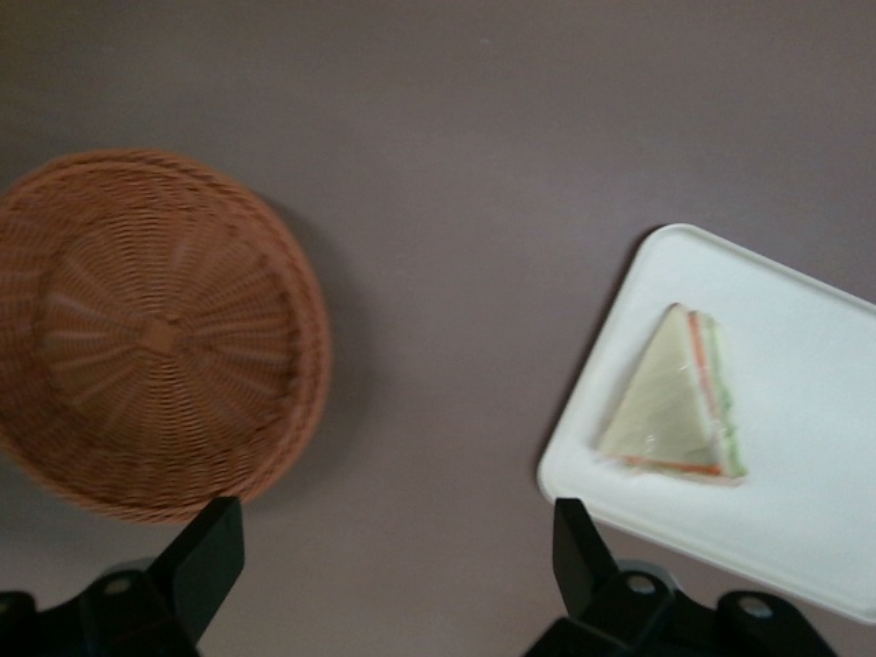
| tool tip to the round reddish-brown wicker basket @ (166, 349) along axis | 28.9 cm |
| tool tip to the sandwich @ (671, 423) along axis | 29.4 cm |
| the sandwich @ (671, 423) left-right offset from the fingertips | right 21.6 cm |
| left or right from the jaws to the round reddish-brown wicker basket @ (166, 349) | left |
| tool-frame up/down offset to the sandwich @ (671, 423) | down 7.5 cm |
